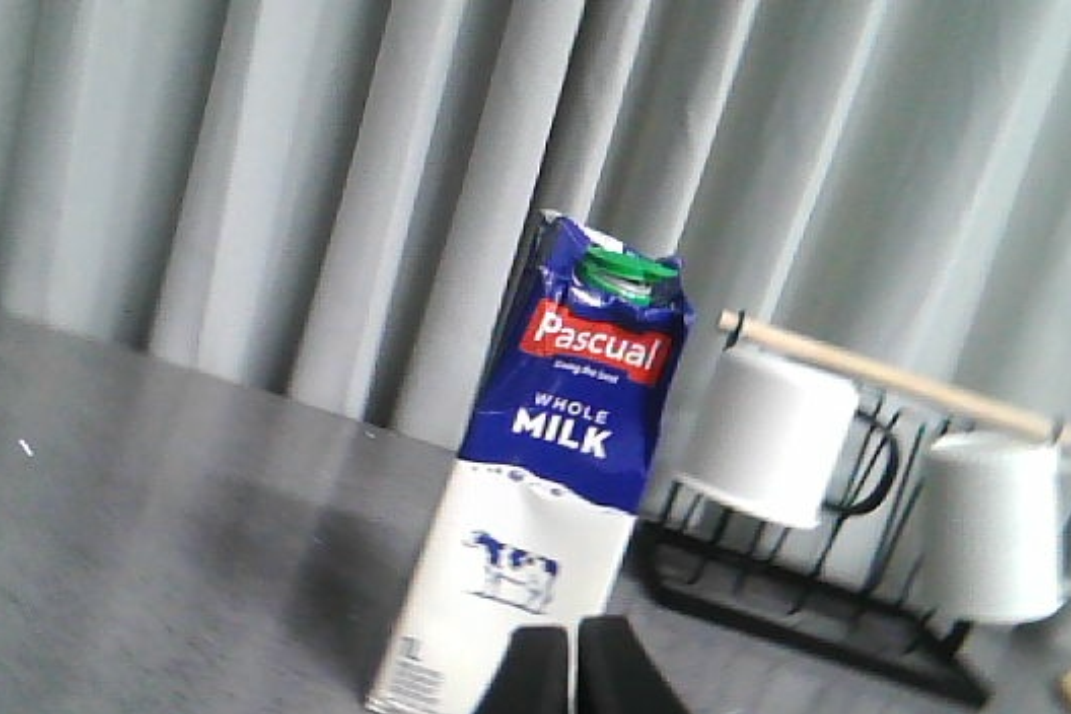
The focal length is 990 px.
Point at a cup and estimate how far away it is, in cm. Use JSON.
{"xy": [992, 526], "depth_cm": 59.3}
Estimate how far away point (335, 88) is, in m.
0.742
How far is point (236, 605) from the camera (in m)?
0.430
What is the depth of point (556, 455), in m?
0.369
